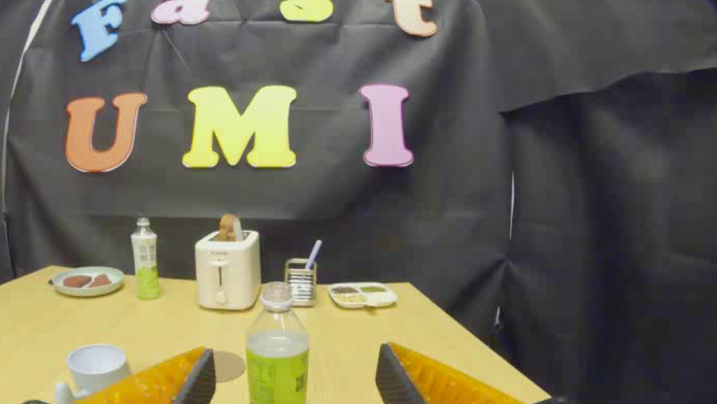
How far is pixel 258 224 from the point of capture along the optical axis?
0.944 meters

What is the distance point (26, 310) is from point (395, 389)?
30.65 inches

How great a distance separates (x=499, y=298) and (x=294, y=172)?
86.6 centimetres

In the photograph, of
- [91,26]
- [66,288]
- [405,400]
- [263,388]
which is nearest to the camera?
[405,400]

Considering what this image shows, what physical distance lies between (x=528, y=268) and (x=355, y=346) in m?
0.716

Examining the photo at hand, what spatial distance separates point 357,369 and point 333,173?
67.3 cm

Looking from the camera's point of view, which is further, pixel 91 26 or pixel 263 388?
pixel 91 26

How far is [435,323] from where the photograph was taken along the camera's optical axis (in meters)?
0.630

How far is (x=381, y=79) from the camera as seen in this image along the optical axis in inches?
40.44

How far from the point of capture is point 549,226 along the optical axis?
89.1 centimetres

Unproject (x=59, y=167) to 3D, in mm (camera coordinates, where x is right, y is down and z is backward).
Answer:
(-985, -154, -768)

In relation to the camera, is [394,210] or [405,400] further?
[394,210]

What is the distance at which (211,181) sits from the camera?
0.915 metres

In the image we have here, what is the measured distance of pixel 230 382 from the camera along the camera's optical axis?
0.365 meters

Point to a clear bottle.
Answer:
(277,360)

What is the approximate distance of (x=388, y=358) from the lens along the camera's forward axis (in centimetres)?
12.7

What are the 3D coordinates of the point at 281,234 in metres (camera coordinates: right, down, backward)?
(-0.225, 0.110, -0.960)

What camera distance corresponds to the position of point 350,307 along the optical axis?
71.6 cm
